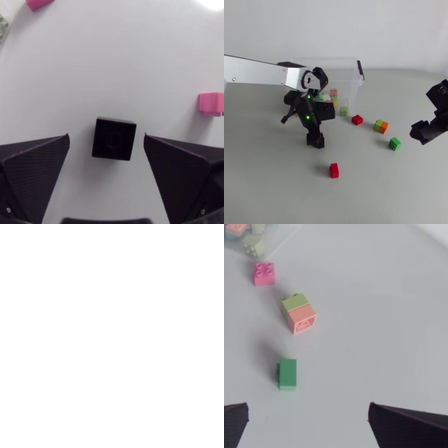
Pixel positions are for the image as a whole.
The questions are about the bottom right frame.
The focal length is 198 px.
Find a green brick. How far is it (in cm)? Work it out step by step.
Location: (286, 373)
Endpoints: (286, 359), (286, 389)
Apparent size = 389 - 359 = 30 px
Real size ≈ 3.4 cm
Depth = focal length * real size / apparent size = 198 * 3.4 / 30 = 22.4 cm
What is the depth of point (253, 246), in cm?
27.4
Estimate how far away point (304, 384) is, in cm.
24.8
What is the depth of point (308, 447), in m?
0.224
